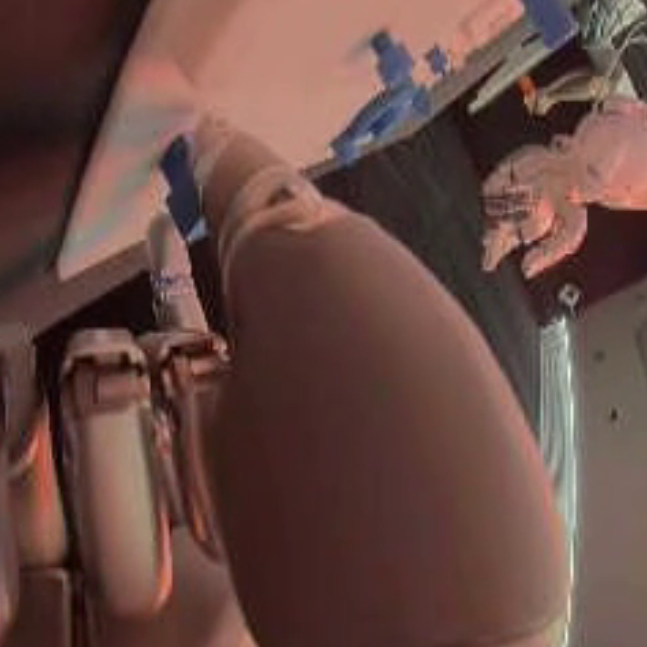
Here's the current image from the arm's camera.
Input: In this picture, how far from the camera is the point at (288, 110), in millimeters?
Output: 169 mm
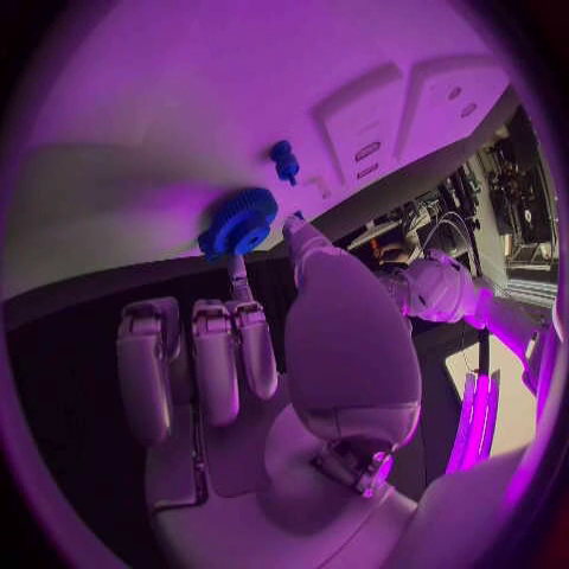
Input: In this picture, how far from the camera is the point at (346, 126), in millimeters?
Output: 73 mm
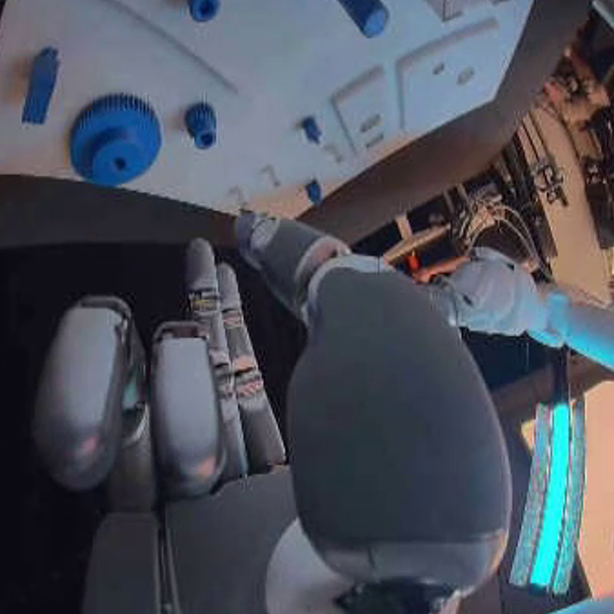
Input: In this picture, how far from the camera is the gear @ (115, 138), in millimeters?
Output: 106 mm
